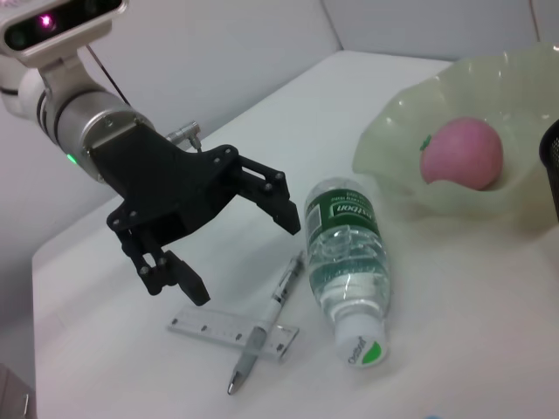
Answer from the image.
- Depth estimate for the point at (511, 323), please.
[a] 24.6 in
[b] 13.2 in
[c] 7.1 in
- b
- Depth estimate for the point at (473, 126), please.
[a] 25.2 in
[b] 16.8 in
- b
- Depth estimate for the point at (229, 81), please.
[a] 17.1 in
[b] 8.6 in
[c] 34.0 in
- c
